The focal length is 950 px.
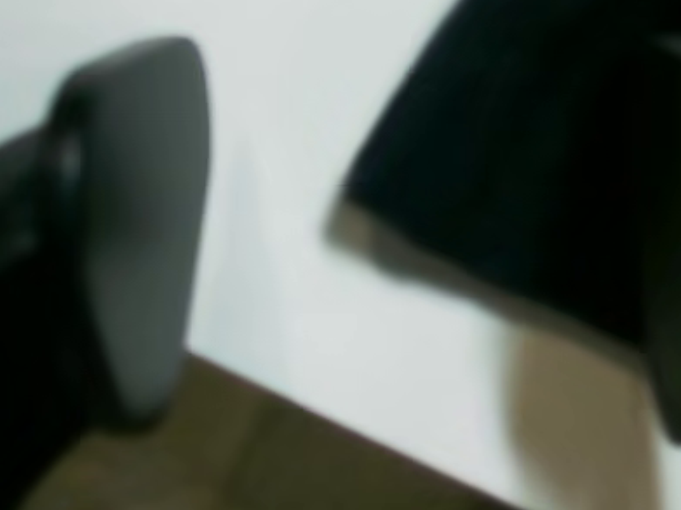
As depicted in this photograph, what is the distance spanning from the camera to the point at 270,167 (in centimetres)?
13.8

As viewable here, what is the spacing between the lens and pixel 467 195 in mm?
133

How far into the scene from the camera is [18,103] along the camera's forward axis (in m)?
0.141

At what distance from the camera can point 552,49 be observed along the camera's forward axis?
12.6 cm

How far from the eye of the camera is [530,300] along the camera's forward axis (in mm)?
137

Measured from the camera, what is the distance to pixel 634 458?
0.142 m

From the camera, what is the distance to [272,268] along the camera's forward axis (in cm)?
14.1

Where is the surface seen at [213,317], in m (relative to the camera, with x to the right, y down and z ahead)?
(-0.018, 0.009, 0.144)

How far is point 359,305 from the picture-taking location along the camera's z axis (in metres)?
0.141

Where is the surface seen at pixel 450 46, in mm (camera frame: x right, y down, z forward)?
(15, -29, 129)

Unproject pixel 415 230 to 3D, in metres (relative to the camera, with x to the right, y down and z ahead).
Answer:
(0.011, -0.004, 0.136)

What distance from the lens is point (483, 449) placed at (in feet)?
0.474

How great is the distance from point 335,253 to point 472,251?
20 millimetres

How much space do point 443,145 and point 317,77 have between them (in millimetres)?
20

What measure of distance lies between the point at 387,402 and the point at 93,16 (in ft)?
0.232
